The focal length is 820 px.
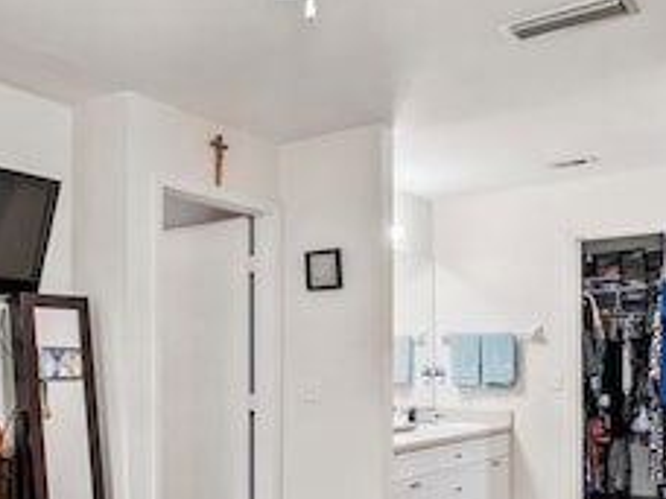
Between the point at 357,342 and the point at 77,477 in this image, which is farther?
the point at 357,342

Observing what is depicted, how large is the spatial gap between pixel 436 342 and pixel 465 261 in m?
0.61

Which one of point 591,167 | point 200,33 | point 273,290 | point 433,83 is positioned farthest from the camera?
point 591,167

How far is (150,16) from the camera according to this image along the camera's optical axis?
9.44 feet

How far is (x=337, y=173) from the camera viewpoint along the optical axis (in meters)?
4.49

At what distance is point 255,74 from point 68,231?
43.2 inches

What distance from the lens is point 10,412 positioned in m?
3.31

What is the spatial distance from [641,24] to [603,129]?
1.35 metres

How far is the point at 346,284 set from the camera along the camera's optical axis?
434cm

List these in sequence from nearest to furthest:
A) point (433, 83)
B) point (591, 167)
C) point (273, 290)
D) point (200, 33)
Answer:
point (200, 33) < point (433, 83) < point (273, 290) < point (591, 167)

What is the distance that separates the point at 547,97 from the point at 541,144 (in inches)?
31.9

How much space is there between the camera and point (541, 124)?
446cm

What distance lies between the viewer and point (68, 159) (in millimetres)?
3750

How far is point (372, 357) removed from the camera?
4.22 metres

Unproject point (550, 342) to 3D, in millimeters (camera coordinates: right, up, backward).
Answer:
(1367, -645, -5675)

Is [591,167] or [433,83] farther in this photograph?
[591,167]

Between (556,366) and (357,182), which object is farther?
(556,366)

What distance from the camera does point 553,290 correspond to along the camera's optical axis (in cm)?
572

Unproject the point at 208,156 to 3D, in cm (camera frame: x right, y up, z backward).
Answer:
(-64, 45, -412)

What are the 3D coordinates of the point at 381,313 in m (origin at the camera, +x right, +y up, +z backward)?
(0.21, -0.34, -4.22)

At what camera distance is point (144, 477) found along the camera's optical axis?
3512 mm

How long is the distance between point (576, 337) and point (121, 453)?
10.6 feet

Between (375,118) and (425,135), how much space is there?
44cm
